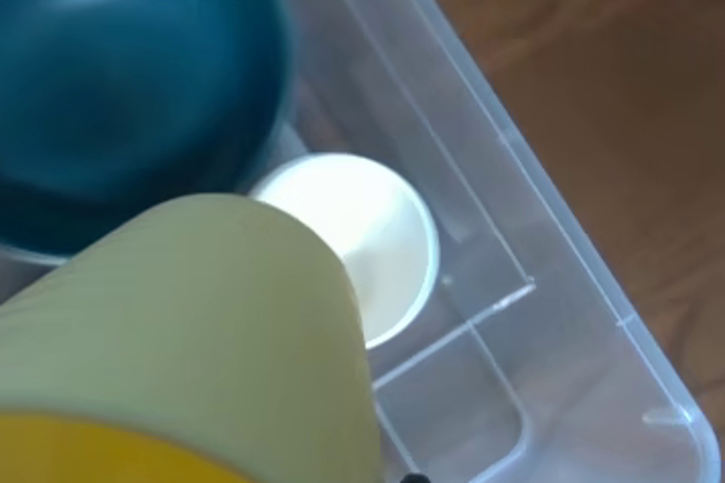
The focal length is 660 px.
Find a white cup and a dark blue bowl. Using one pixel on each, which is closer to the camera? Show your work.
White cup: at (348, 195), depth ≈ 25.4 cm
Dark blue bowl: at (76, 49), depth ≈ 33.0 cm
Depths: 25.4 < 33.0
Closer to the camera: white cup
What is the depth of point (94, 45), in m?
0.33
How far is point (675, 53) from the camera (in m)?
0.42
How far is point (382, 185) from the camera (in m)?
0.25
